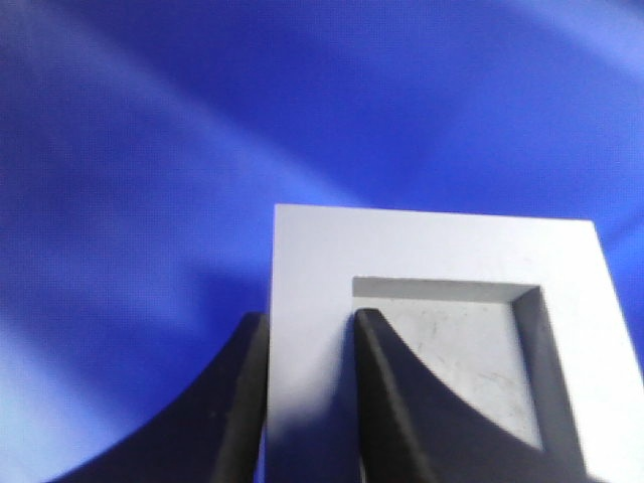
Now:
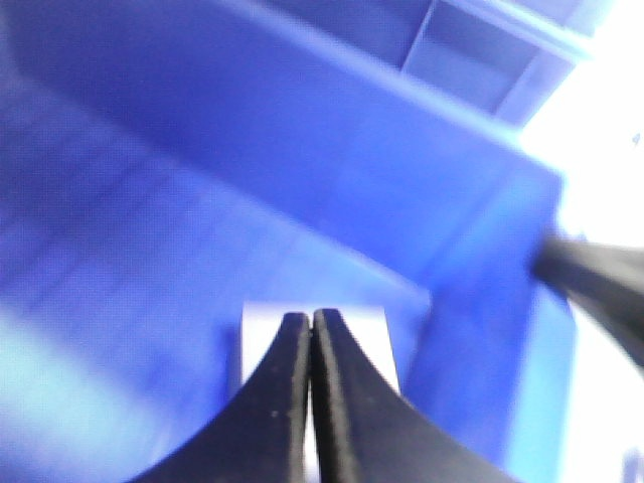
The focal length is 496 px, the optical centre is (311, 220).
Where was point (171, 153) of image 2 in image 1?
[197, 95]
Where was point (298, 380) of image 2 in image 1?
on the gripper
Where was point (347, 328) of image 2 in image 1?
on the gripper
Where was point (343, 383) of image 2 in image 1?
on the gripper
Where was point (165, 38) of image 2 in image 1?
out of view
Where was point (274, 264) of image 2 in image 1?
hidden
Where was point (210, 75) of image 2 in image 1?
out of view
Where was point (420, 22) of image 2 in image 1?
out of view
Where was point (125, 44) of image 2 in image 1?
out of view
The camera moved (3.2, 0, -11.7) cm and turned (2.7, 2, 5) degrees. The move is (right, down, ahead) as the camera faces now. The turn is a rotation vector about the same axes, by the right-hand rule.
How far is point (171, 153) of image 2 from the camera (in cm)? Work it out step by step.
Match in image 1: (197, 95)
Lens distortion: small
Corrected for the turn = (197, 95) rotated by (-2.7, -2, -5) degrees = (170, 130)
Shift in y = 130 - 153 = -23 px
Pixels from centre = 130 - 220 = -90 px
Depth = (focal length * move down - pixels from centre * move ahead) / shift = (496 * 0 - (-90) * (-11.7)) / (-23) = (0 - 1053) / (-23) = -1053 / (-23) = 45.8 cm
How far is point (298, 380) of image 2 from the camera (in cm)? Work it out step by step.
Match in image 1: it moves with the camera, so can't triangulate
Depth: about 8.6 cm
